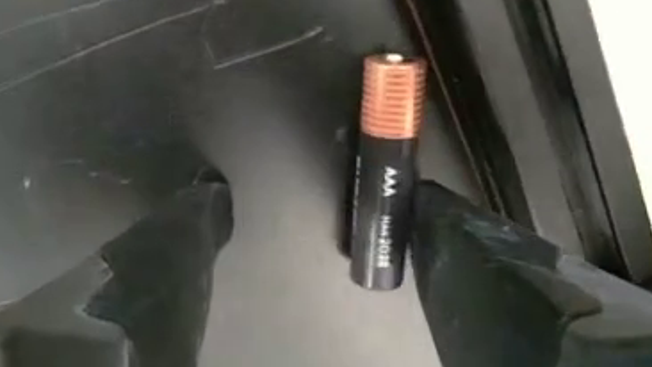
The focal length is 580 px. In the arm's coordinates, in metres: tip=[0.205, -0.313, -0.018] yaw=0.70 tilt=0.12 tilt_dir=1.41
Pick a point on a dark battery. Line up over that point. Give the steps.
Dark battery: pixel (380, 170)
Spot straight below the gripper: (299, 206)
Error right in the picture ≈ 0.012 m
Error up in the picture ≈ 0.011 m
Picture right, in the arm's axes = (cos(yaw), sin(yaw)) = (cos(0.70), sin(0.70)) = (0.765, 0.644)
Picture up, in the arm's axes = (-sin(yaw), cos(yaw)) = (-0.644, 0.765)
Move = error right × picture right + error up × picture up = 0.012 × (0.765, 0.644) + 0.011 × (-0.644, 0.765) = (0.002, 0.016) m
Goal = tip + move = (0.205, -0.313) + (0.002, 0.016) = (0.207, -0.297) m
Length of the move = √(0.002² + 0.016²) = 0.016 m
Lined up before moving (within 0.02 m)? 0.016 < 0.02, so yes
